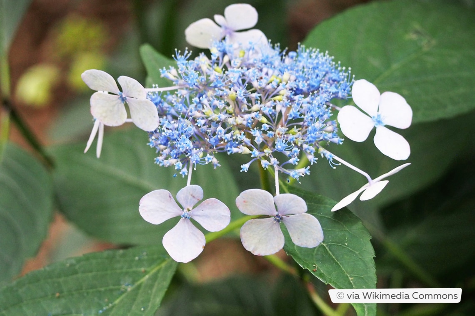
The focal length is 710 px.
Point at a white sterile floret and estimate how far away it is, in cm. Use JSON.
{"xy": [185, 229], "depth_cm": 23.9}
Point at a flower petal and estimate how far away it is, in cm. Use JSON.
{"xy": [183, 241], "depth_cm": 23.8}
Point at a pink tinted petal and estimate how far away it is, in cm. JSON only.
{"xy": [158, 207], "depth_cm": 23.6}
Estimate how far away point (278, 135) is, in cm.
24.4
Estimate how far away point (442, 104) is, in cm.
31.4
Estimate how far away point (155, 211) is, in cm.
23.6
